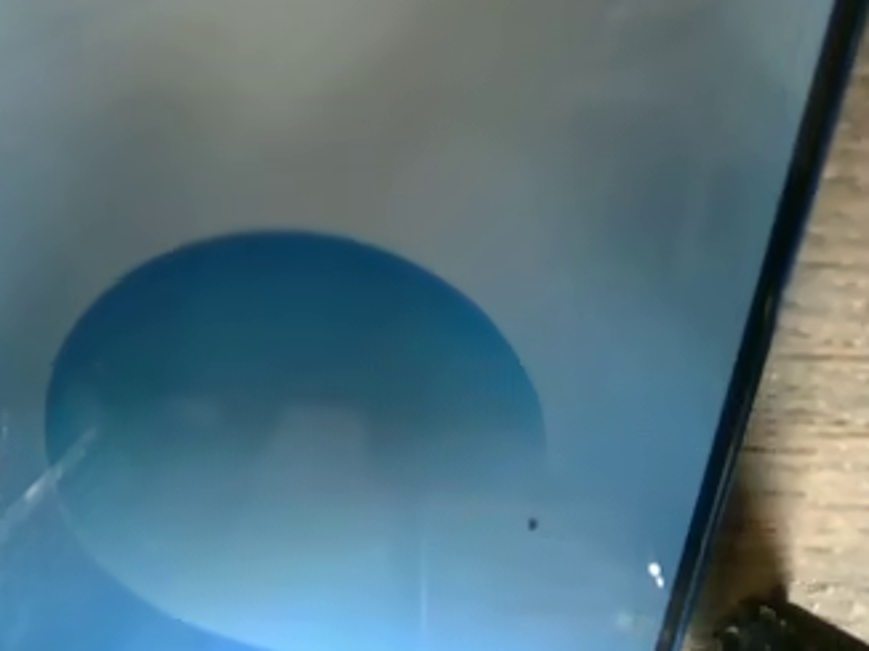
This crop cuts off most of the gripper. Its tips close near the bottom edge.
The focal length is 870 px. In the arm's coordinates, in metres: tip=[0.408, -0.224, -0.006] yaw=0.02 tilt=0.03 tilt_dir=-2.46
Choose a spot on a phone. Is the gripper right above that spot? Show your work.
Phone: pixel (310, 145)
Spot straight below the gripper: (341, 641)
Gap right in the image ≈ -0.002 m
Gap up in the image ≈ 0.056 m
Image right, in the arm's axes = (cos(yaw), sin(yaw)) = (cos(0.02), sin(0.02)) = (1.000, 0.020)
Image up, in the arm's axes = (-sin(yaw), cos(yaw)) = (-0.020, 1.000)
Move = gap right × image right + gap up × image up = -0.002 × (1.000, 0.020) + 0.056 × (-0.020, 1.000) = (-0.003, 0.056) m
New position = tip + move = (0.408, -0.224) + (-0.003, 0.056) = (0.405, -0.168) m
Distance to move = √((-0.003)² + 0.056²) = 0.056 m
Lined up (within 0.02 m)? 0.056 ≥ 0.02, so no
